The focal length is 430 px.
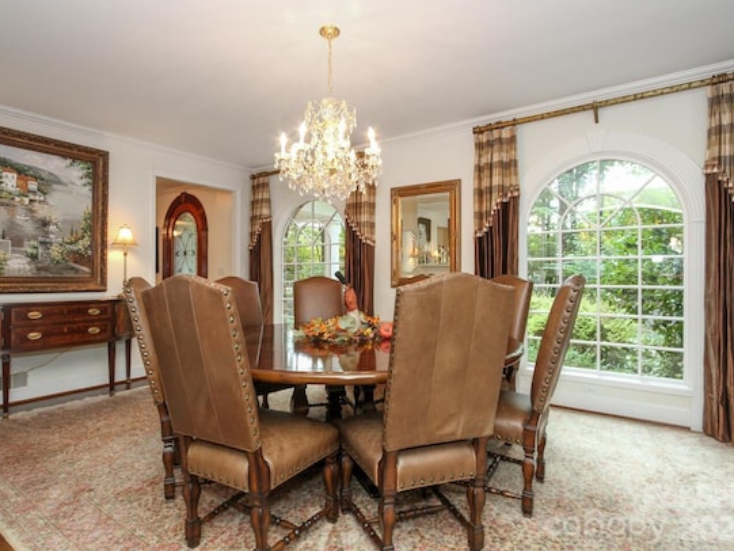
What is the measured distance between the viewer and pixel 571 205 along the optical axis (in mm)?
3684

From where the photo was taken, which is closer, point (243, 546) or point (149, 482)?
point (243, 546)

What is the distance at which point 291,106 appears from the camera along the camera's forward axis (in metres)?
3.62

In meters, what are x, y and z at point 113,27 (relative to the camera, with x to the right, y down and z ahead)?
(-1.44, -1.41, 2.39)

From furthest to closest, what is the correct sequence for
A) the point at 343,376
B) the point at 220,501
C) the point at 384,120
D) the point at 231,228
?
the point at 231,228
the point at 384,120
the point at 220,501
the point at 343,376

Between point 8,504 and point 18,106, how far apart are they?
317 cm

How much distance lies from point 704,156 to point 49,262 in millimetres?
5356

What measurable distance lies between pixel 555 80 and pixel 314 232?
3.06m

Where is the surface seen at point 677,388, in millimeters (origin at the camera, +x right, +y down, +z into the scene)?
(2257, 824, 3242)

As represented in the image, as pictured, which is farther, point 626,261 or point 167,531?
point 626,261

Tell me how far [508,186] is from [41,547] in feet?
12.4

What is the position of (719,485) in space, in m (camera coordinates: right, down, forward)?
(1.83, 1.09, 2.33)

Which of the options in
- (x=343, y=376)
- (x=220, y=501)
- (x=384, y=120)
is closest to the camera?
(x=343, y=376)

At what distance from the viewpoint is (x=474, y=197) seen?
396 cm

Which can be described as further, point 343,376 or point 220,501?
point 220,501

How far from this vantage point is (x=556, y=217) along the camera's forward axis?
376 centimetres

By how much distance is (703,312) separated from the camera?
3146 mm

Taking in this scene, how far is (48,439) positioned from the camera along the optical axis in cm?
282

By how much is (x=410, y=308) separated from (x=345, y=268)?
134 inches

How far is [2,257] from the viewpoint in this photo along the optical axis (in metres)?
3.53

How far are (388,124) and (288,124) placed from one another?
95 cm

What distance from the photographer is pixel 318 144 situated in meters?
2.65

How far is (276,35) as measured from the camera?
8.27ft
